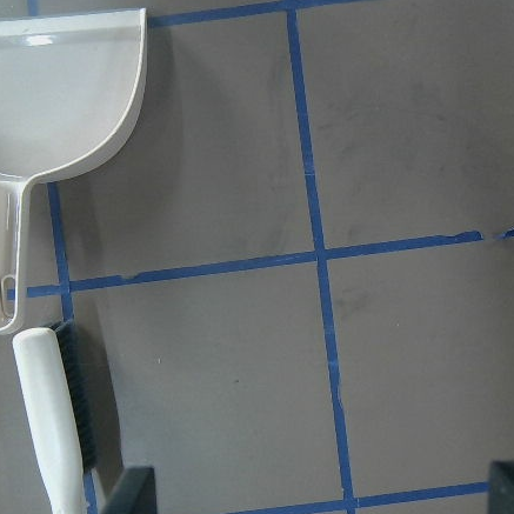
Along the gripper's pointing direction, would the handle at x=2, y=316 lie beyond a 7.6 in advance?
yep
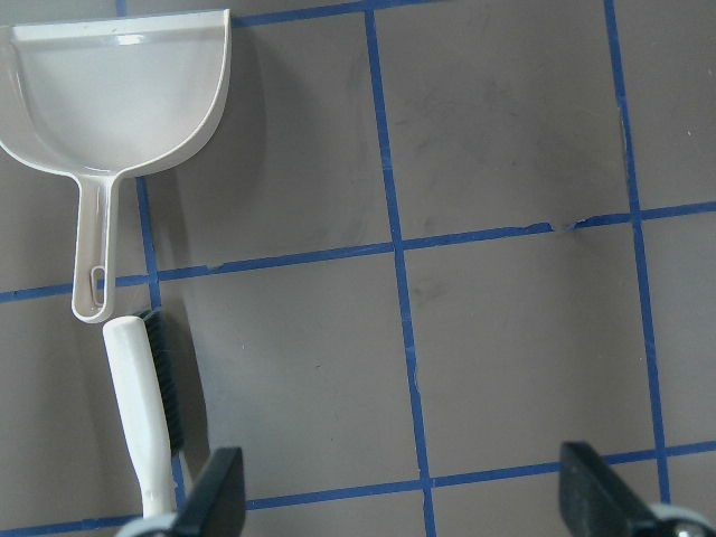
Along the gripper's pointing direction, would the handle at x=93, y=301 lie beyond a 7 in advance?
yep
